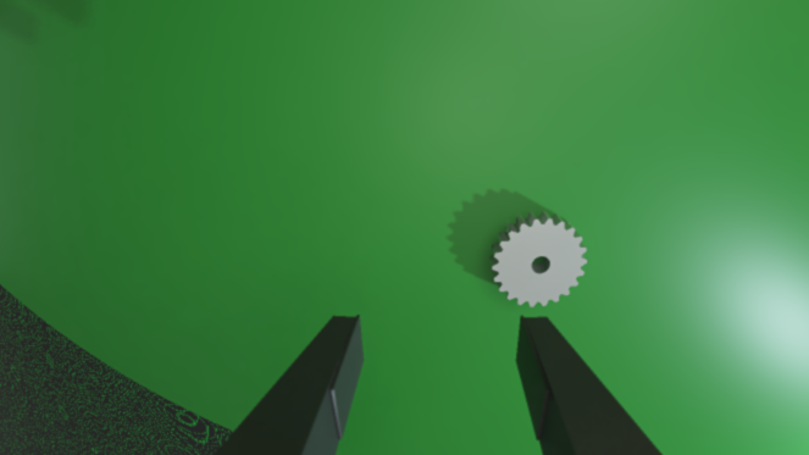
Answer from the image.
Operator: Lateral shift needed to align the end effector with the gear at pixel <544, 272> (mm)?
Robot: 57 millimetres right to line up with the gear at pixel <544, 272>.
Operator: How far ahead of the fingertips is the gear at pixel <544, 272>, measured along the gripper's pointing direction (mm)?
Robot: The gear at pixel <544, 272>: 102 millimetres.
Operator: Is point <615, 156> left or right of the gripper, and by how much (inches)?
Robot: 3.8 inches right, approximately.
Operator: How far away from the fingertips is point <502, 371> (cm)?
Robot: Approximately 16.3 centimetres.
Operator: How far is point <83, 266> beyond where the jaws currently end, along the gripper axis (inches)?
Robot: 4.5 inches from the fingertips.
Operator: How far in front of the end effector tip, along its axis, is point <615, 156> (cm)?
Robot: Roughly 11.2 centimetres ahead of the tips.
